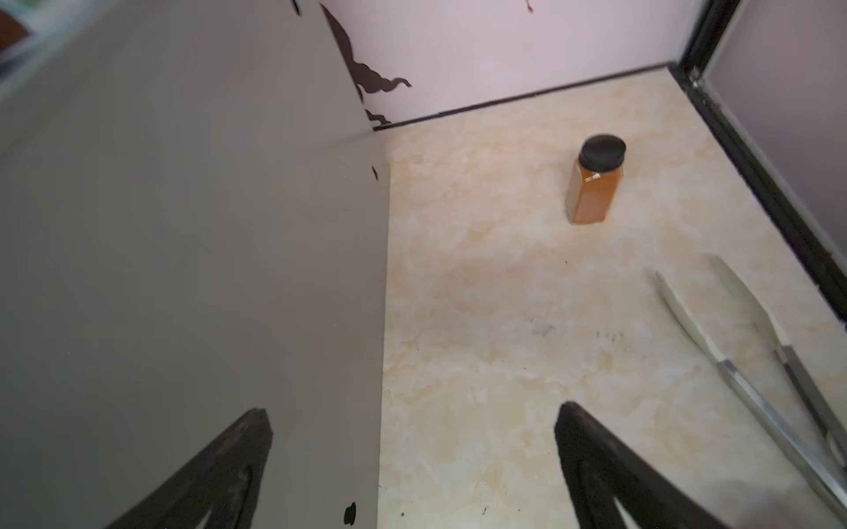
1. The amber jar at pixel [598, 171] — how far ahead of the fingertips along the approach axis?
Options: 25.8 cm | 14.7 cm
25.8 cm
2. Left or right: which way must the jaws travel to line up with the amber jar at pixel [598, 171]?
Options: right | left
right
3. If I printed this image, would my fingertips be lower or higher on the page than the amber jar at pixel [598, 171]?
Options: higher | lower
lower
